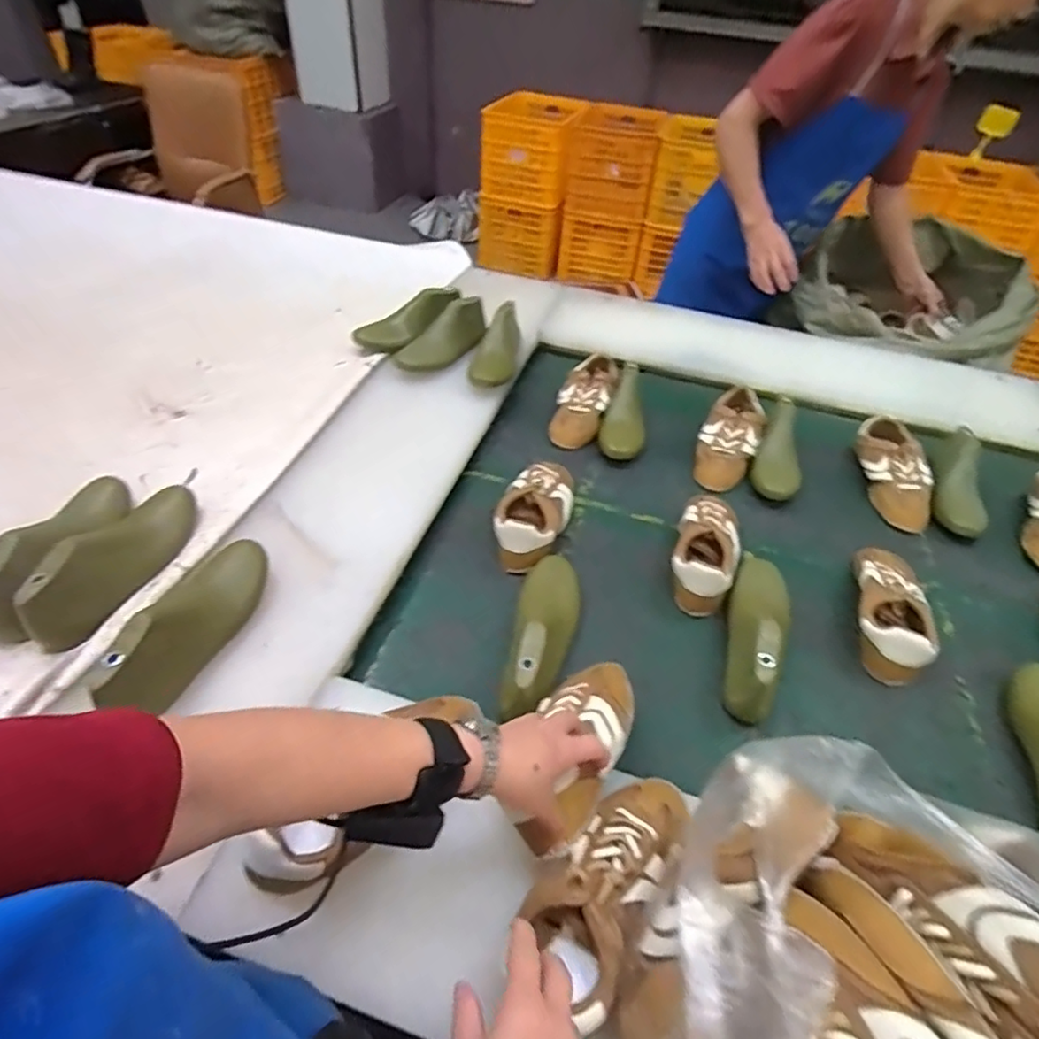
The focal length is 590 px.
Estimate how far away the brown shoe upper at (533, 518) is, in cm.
86.1
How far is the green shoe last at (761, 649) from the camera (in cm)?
73.8
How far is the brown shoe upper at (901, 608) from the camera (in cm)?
79.2
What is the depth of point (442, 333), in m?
1.059
